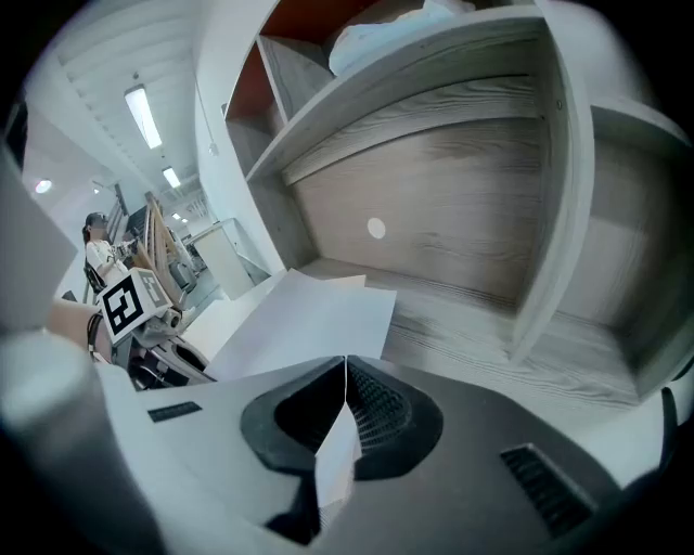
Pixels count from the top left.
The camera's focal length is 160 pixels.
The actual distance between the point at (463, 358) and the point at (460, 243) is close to 18.5 centimetres.
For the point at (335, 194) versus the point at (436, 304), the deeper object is the point at (335, 194).
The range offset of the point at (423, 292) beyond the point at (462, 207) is 9.7 centimetres.
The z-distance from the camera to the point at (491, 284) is 23.4 centimetres.
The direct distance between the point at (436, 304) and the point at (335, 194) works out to 34.1 centimetres.
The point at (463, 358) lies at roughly 18.1 centimetres from the camera.
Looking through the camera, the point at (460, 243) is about 24.6 centimetres away.
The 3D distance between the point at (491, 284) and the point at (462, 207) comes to 14.5 centimetres.
